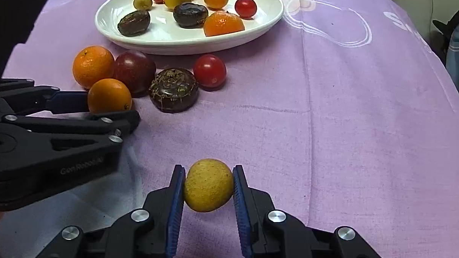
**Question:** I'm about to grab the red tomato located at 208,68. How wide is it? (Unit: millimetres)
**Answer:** Maybe 29 mm.

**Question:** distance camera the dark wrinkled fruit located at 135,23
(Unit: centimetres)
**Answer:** That's 25.9 cm.

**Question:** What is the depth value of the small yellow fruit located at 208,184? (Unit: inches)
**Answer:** Its depth is about 4.1 in.

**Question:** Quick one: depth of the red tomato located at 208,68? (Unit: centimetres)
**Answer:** 20.0 cm or so.

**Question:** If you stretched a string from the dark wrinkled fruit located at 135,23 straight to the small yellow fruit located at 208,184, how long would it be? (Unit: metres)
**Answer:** Roughly 0.228 m in a straight line.

